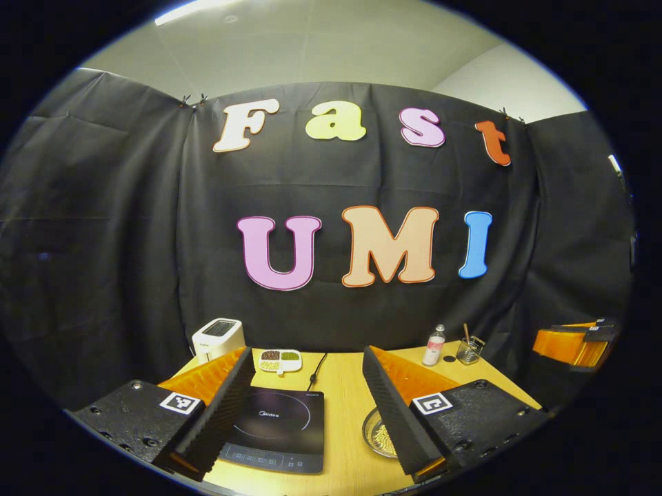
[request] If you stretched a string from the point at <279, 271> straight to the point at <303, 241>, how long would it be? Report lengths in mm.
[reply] approximately 140 millimeters
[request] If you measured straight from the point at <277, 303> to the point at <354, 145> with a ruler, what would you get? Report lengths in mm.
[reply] approximately 687 millimeters
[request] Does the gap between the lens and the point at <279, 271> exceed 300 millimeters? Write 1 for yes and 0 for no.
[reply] 1
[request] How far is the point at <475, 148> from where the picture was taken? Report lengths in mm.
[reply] approximately 675 millimeters
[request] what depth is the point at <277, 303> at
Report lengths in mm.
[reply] approximately 730 millimeters
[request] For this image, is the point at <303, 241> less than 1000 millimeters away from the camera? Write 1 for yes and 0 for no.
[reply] 1
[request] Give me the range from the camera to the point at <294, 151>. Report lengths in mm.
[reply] approximately 697 millimeters
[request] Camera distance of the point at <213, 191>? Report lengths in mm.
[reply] approximately 711 millimeters
